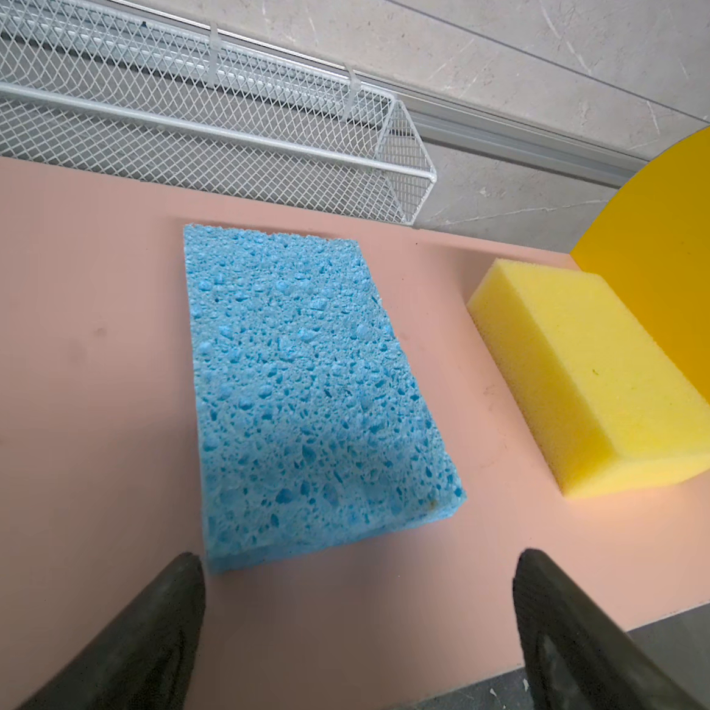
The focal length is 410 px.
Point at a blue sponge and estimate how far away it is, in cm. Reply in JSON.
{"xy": [326, 463], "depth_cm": 11.5}
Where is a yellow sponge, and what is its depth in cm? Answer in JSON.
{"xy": [626, 430], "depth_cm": 14.6}
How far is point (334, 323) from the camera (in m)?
0.150
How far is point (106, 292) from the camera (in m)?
0.146
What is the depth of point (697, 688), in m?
0.535
